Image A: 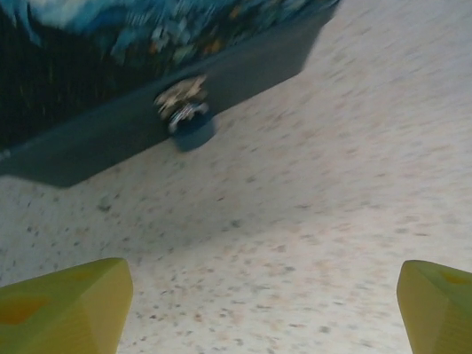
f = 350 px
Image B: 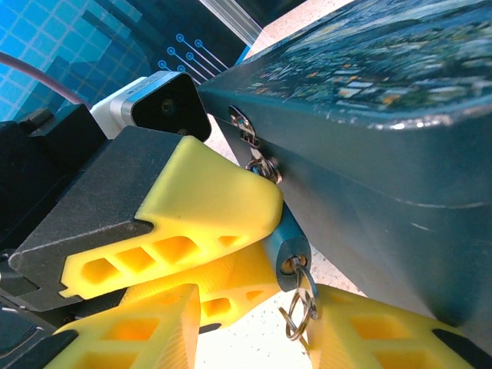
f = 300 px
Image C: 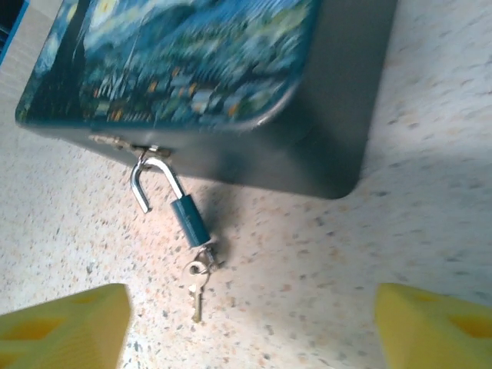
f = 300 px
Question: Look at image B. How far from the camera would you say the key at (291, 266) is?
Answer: 8.6 centimeters

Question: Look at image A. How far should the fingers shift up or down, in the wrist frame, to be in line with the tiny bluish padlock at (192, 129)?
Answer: Up by 0.4 centimeters

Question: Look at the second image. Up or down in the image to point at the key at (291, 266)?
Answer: Up

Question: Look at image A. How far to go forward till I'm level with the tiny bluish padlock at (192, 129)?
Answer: 9.2 centimeters

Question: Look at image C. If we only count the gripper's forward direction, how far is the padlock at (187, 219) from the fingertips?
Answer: 5.1 centimeters

